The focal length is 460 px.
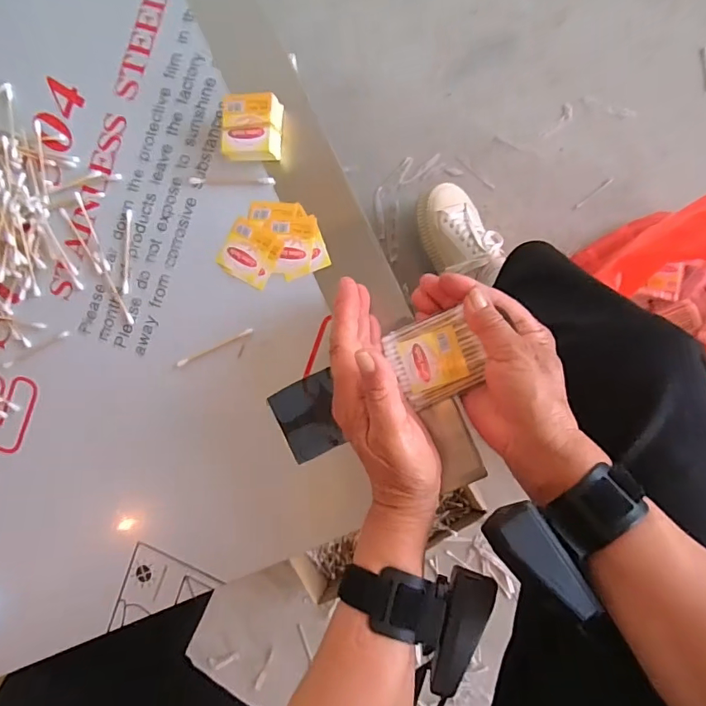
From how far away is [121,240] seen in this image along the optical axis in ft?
1.308

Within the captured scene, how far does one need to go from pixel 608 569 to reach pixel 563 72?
81.2 centimetres

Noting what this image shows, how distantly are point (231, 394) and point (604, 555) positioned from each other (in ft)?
0.922

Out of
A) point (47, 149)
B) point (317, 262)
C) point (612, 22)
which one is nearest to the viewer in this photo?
point (317, 262)

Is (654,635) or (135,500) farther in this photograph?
(135,500)

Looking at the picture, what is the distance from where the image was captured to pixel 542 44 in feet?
2.545

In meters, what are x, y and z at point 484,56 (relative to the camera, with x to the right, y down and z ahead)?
(0.224, -0.504, 0.788)

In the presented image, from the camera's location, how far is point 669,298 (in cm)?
61.7

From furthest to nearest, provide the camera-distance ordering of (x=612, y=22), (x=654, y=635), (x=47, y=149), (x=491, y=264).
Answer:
(x=612, y=22)
(x=491, y=264)
(x=47, y=149)
(x=654, y=635)

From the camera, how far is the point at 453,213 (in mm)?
724

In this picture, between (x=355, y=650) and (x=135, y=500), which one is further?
(x=135, y=500)

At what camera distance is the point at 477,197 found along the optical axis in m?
0.796

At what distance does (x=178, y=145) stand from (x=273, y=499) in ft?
1.000

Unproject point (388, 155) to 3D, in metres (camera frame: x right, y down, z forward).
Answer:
(0.063, -0.354, 0.829)

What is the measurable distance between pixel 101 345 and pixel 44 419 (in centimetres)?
8.9

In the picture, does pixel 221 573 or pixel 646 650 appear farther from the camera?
pixel 221 573

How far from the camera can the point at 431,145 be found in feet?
2.665

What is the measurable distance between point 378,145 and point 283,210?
53.5 cm

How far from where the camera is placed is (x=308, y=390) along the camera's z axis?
36.9 cm

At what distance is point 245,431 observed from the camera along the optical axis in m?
0.377

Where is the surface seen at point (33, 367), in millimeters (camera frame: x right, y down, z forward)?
(-282, 13, 409)

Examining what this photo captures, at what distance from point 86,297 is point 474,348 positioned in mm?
330

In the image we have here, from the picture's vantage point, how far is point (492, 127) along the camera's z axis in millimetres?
790
